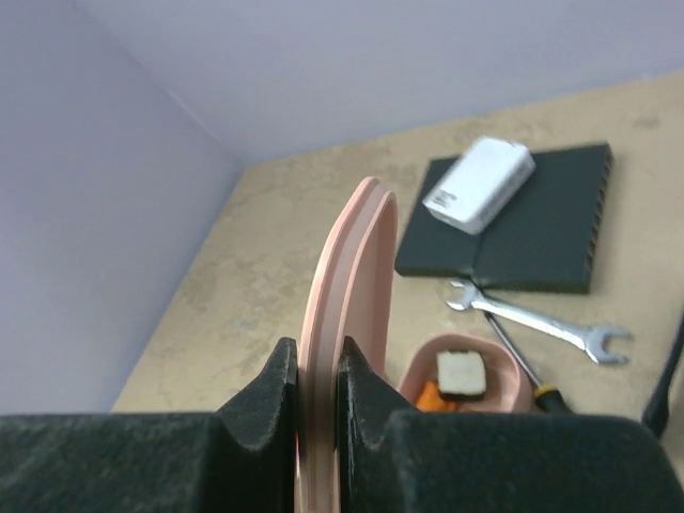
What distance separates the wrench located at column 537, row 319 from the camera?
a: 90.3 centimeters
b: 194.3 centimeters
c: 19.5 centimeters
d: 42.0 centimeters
d
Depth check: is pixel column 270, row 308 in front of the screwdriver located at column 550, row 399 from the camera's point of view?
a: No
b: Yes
a
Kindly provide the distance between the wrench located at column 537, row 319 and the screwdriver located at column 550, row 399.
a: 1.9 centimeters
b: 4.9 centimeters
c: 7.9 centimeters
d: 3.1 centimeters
c
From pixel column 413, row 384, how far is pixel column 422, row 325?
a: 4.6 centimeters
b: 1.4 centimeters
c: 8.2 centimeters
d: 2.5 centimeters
c
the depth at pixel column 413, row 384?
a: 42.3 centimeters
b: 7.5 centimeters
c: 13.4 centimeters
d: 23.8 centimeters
a
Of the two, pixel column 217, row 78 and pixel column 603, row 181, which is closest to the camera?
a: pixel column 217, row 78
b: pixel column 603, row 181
b
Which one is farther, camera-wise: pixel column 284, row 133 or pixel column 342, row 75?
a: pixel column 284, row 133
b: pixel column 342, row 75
a
